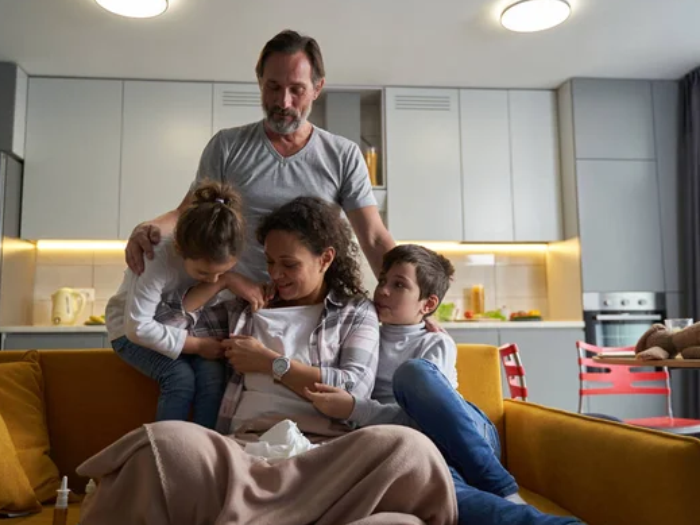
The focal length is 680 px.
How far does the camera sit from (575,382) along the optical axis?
444 centimetres

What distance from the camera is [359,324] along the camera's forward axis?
1.69 metres

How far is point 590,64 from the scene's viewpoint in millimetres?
4521

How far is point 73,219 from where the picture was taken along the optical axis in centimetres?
453

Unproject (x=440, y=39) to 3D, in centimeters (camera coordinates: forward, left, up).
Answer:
(411, -54, 134)

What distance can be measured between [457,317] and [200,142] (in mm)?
2223

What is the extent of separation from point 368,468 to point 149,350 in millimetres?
788

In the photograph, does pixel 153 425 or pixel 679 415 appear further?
pixel 679 415

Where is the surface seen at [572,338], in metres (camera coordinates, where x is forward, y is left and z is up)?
(4.46, -1.45, -0.49)

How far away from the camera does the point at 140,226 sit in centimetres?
178

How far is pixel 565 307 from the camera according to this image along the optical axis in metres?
4.80

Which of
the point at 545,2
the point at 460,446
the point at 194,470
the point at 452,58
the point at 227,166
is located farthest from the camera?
the point at 452,58

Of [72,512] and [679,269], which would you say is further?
[679,269]

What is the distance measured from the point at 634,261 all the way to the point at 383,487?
3.99m

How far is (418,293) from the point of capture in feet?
5.89

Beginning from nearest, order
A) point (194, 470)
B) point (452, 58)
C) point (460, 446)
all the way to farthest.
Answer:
point (194, 470), point (460, 446), point (452, 58)

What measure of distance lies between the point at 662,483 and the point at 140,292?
120 cm

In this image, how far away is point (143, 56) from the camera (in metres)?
4.30

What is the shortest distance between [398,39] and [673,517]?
11.3 ft

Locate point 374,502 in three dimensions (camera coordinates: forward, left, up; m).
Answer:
(1.15, -0.04, -0.41)

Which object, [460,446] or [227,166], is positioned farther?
[227,166]

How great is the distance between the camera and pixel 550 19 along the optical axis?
3739 mm

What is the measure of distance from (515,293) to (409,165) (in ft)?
4.19
